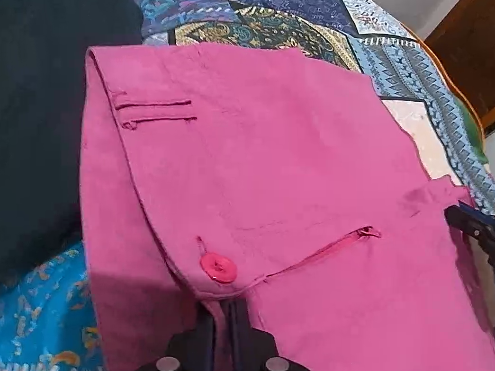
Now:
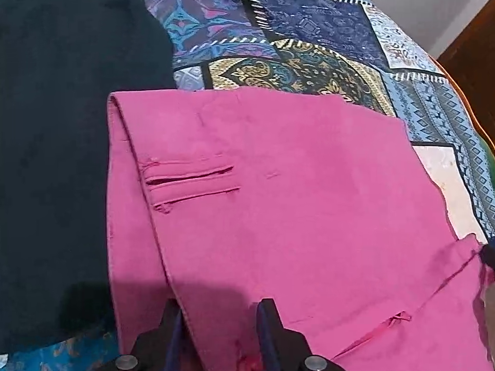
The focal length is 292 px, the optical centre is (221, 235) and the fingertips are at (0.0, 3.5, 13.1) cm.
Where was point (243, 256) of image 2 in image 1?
[202, 171]
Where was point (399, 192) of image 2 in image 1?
[362, 132]
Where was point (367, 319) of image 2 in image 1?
[332, 230]
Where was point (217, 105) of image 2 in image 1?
[178, 55]
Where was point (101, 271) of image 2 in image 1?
[73, 186]
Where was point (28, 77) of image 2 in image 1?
[17, 50]
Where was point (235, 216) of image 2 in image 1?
[193, 139]
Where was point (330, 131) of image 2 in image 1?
[285, 76]
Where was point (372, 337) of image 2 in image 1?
[339, 249]
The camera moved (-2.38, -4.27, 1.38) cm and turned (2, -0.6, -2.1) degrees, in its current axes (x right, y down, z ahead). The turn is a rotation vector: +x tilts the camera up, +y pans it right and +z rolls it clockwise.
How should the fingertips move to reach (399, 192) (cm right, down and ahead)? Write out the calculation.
Same point in image 1: (362, 132)
Lens distortion: too large to triangulate
Estimated depth ≈ 22.6 cm
Right of the camera ≈ 16.0 cm
Down from the camera ≈ -3.8 cm
Offset = (right, down, depth) - fingertips = (16.0, -3.8, 22.6) - (0.0, 3.5, 13.1) = (16.0, -7.3, 9.5) cm
Between the fingers? no
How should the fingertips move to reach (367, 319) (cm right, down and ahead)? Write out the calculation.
Same point in image 1: (332, 230)
Lens distortion: too large to triangulate
Estimated depth ≈ 14.4 cm
Right of the camera ≈ 8.2 cm
Down from the camera ≈ 4.7 cm
Offset = (right, down, depth) - fingertips = (8.2, 4.7, 14.4) - (0.0, 3.5, 13.1) = (8.2, 1.2, 1.3) cm
Between the fingers? no
